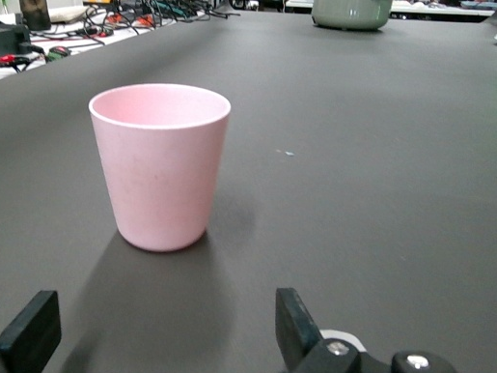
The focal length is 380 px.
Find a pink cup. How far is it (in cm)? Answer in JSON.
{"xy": [158, 130], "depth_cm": 17.3}
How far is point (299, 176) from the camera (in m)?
0.31
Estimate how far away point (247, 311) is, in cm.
18.1
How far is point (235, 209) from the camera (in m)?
0.26
